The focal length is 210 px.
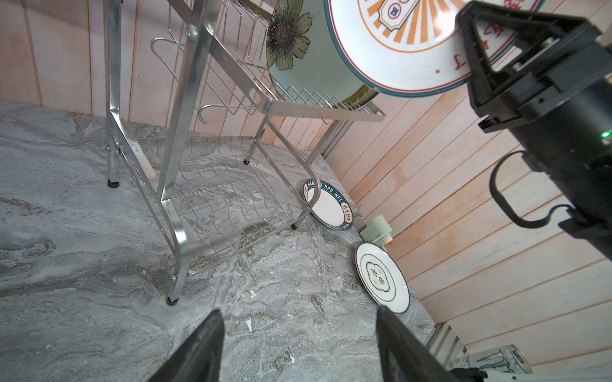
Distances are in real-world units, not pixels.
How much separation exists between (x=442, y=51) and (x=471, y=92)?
0.147 feet

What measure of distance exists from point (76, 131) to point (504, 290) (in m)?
1.074

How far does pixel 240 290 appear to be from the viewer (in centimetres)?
39.5

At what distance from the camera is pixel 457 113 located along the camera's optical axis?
0.655m

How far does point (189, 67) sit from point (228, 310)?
0.339 m

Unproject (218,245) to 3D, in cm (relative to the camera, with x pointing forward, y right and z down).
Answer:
(42.5, -16.2, 9.0)

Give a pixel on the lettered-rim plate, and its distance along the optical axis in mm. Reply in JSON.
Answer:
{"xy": [327, 204], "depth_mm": 722}

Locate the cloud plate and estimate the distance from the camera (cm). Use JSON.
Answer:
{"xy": [381, 278], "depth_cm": 63.9}

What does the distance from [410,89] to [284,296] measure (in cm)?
38.9

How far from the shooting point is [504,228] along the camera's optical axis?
59.0 cm

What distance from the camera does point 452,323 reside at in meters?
0.677

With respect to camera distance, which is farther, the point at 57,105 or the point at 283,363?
the point at 57,105

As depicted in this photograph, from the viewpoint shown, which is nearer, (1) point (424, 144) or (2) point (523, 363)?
(2) point (523, 363)

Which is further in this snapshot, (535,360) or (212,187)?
(535,360)

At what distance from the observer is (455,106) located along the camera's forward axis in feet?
2.158

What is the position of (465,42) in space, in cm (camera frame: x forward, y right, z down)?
(19.2, 14.8, -13.0)

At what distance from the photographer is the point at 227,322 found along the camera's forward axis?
35.1 centimetres

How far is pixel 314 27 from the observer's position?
0.325 meters

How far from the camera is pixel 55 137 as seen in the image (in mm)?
385
